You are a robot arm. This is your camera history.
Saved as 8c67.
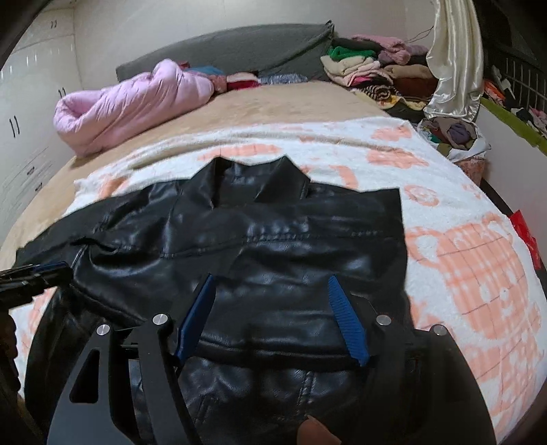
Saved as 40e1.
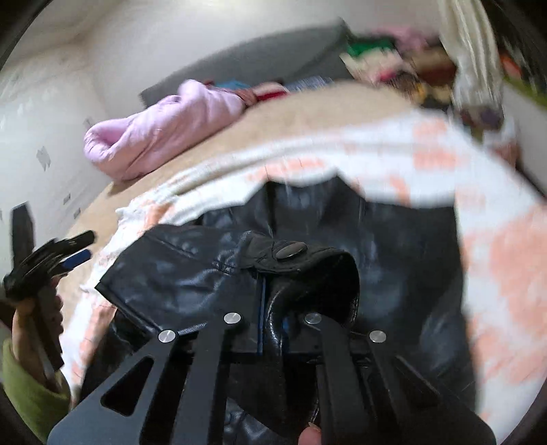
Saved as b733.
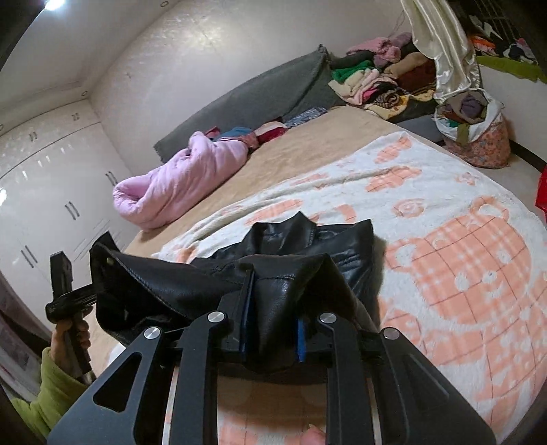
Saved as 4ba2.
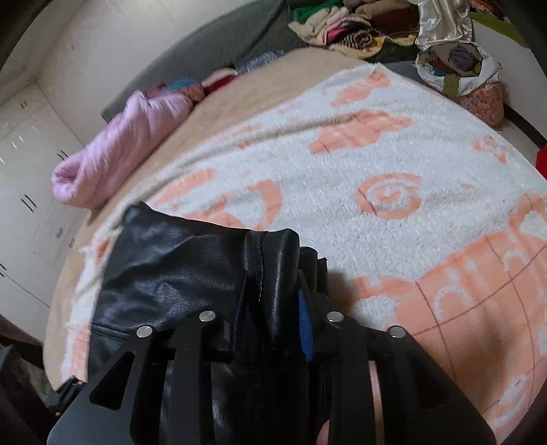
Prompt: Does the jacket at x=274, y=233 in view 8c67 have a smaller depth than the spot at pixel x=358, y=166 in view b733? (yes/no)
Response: Yes.

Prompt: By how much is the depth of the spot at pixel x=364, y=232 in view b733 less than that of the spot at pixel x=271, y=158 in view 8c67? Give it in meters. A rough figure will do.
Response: 0.10

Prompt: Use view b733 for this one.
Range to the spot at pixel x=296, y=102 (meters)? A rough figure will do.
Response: 1.68

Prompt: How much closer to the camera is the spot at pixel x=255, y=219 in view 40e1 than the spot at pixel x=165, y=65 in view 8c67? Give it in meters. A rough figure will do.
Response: 0.46

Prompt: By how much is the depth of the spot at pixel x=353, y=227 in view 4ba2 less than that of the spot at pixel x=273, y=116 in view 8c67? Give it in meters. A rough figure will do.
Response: 0.46

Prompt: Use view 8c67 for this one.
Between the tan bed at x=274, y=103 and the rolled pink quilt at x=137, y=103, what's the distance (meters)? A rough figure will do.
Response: 0.61

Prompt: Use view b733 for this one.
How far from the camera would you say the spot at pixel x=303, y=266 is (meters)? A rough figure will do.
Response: 0.10

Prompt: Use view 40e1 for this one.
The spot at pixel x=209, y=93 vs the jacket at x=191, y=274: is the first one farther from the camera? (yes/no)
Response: Yes.

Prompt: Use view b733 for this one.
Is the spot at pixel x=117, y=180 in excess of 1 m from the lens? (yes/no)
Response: Yes.

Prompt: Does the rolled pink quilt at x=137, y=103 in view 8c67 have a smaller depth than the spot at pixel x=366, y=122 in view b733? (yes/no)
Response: Yes.

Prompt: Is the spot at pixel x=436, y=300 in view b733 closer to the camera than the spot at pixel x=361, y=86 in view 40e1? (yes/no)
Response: Yes.

